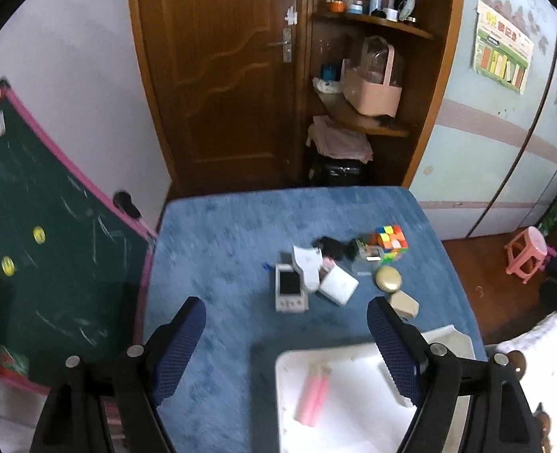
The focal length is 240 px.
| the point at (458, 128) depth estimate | 0.697 m |
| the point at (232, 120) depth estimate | 1.285 m |
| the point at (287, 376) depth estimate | 0.328 m |
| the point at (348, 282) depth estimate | 0.398 m |
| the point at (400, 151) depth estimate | 0.871 m |
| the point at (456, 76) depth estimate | 0.538 m |
